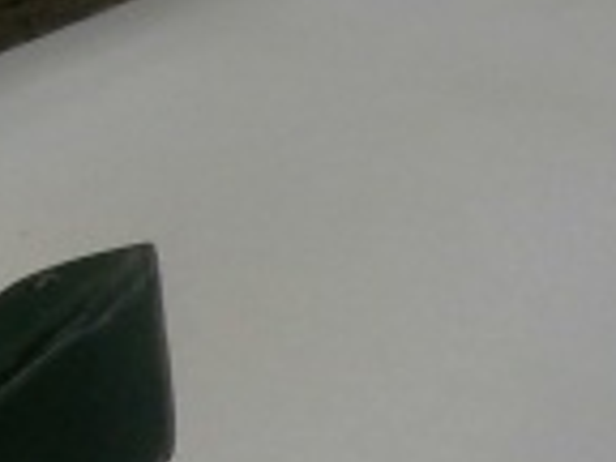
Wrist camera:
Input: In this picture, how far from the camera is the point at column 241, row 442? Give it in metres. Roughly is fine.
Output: Somewhere near 0.24 m.
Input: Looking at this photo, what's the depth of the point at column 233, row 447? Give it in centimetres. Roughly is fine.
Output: Its depth is about 24 cm.
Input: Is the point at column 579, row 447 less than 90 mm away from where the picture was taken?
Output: Nope
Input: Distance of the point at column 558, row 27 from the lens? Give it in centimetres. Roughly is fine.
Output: Estimated at 42 cm.
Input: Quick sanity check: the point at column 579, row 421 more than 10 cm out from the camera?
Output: Yep
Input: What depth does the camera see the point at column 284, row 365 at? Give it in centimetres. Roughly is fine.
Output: I'd estimate 26 cm.
